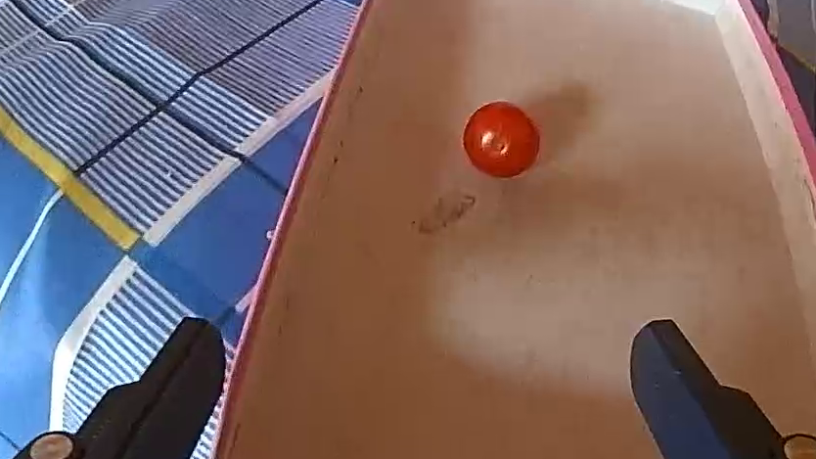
The small red tomato is at a depth of 19.5 cm.
Width-wise, the small red tomato comes in at 2.5 cm.
In this photo, of the blue checked cloth and the shallow pink-rimmed cardboard tray, the one closer to the camera is the shallow pink-rimmed cardboard tray.
